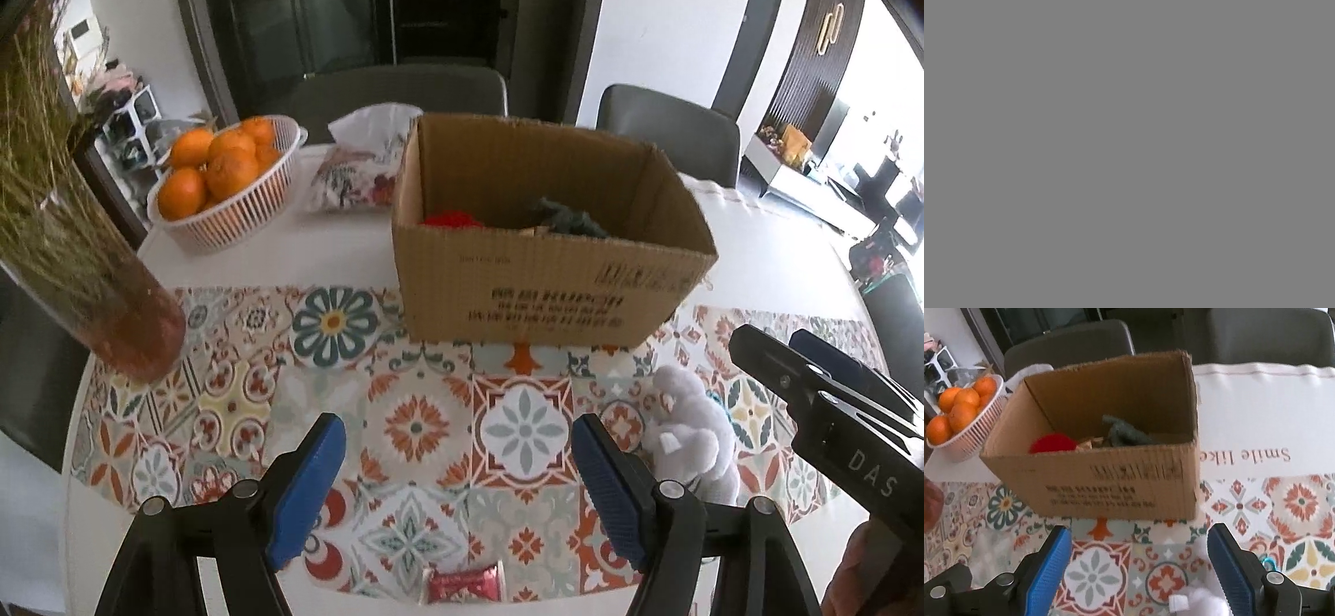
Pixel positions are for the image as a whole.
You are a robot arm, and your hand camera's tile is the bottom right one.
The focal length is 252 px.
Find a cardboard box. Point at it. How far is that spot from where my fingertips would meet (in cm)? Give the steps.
Where the fingertips would meet: at (1140, 531), depth ≈ 12.9 cm
Cardboard box: at (1111, 480), depth ≈ 23.8 cm
Forward = object depth − fingertip depth = 23.8 − 12.9 = 10.9 cm
Right of the fingertips ≈ -2.7 cm
Down from the fingertips ≈ -1.9 cm
Distance = √(forward² + right² + down²) = √(10.9² + (-2.7)² + (-1.9)²) = 11.4 cm
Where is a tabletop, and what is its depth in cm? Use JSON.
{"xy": [1318, 410], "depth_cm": 37.2}
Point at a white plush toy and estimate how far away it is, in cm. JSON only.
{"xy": [1201, 608], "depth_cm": 18.8}
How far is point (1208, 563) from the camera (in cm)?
27.0
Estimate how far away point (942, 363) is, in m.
1.286
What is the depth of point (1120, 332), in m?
0.509
